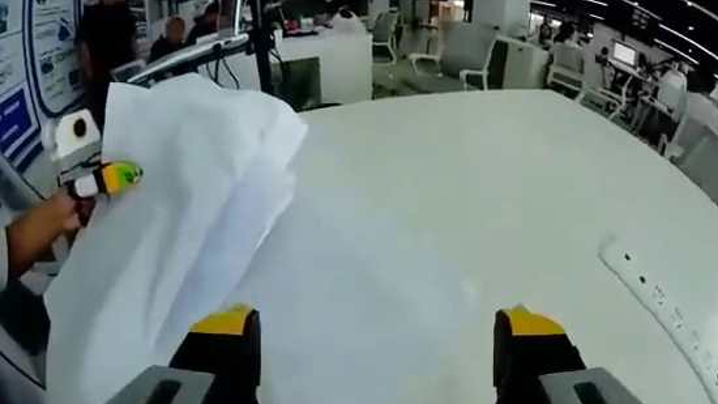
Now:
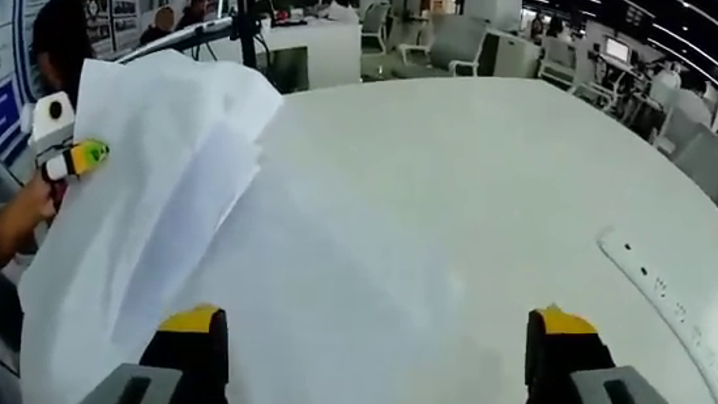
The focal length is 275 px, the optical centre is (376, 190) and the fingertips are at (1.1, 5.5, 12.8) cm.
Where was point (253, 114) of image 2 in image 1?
[282, 143]
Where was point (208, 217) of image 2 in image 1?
[248, 239]
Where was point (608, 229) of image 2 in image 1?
[610, 239]
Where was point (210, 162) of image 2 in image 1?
[248, 191]
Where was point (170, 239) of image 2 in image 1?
[213, 258]
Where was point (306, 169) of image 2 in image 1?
[333, 189]
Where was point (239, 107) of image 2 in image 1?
[269, 137]
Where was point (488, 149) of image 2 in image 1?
[498, 165]
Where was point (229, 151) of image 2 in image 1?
[264, 179]
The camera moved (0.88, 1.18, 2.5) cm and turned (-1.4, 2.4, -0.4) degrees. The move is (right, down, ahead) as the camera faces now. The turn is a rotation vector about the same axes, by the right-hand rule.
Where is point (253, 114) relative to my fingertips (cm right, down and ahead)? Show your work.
In image 1: (282, 143)
Lens distortion: too large to triangulate
Depth ≈ 18.7 cm
Right of the camera ≈ -9.2 cm
Down from the camera ≈ -5.7 cm
From the fingertips = (right, down, depth) - fingertips = (-9.2, -5.7, 18.7) - (1.1, 5.5, 12.8) = (-10.3, -11.2, 5.9) cm
Between the fingers? no
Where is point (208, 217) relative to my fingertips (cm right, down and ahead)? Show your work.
In image 1: (248, 239)
Lens distortion: too large to triangulate
Depth ≈ 15.8 cm
Right of the camera ≈ -11.2 cm
Down from the camera ≈ 1.8 cm
From the fingertips = (right, down, depth) - fingertips = (-11.2, 1.8, 15.8) - (1.1, 5.5, 12.8) = (-12.3, -3.7, 3.0) cm
Between the fingers? no
